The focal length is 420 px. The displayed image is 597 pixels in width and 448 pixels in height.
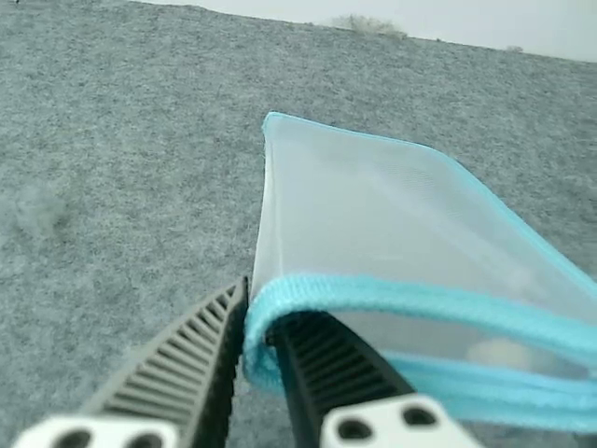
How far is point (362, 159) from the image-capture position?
280 millimetres

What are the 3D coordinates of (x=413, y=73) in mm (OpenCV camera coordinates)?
(103, -136, 375)

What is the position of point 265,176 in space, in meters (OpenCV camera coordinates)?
(-0.021, -0.032, 0.272)

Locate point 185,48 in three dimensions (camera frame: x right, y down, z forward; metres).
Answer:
(-0.096, -0.152, 0.360)

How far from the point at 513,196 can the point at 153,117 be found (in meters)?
0.260

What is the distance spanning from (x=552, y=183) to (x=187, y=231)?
259 mm

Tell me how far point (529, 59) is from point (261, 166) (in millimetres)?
307

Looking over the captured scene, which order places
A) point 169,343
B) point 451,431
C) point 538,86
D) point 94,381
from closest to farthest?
point 451,431
point 169,343
point 94,381
point 538,86

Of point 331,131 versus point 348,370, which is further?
point 331,131

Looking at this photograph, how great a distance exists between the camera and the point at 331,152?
0.279 metres

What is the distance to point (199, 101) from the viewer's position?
319 mm

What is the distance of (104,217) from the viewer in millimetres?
245

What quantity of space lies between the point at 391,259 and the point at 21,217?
8.18 inches

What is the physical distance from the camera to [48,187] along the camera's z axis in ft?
0.832

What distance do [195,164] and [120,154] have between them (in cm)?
4.9

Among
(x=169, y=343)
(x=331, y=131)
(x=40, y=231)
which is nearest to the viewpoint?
(x=169, y=343)

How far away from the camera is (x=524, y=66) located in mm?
402

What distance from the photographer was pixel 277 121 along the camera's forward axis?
1.016ft

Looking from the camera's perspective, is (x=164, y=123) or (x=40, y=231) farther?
(x=164, y=123)

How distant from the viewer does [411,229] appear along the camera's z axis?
24.5 cm

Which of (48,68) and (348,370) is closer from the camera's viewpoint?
(348,370)

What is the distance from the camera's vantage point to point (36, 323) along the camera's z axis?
0.669 ft

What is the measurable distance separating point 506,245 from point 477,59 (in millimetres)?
230
